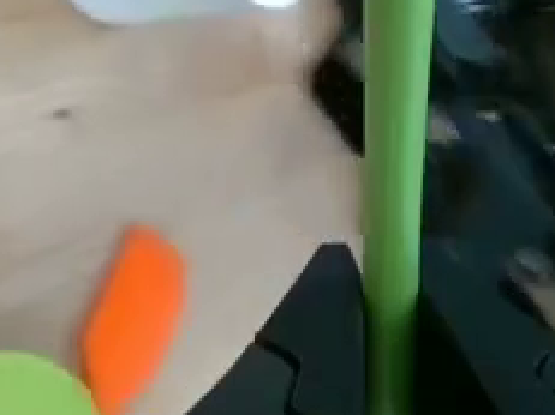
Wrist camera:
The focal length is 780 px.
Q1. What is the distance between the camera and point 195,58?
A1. approx. 13.7in

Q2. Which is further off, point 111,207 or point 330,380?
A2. point 111,207

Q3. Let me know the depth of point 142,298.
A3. approx. 12.3in

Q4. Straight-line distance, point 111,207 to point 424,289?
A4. approx. 9.2in

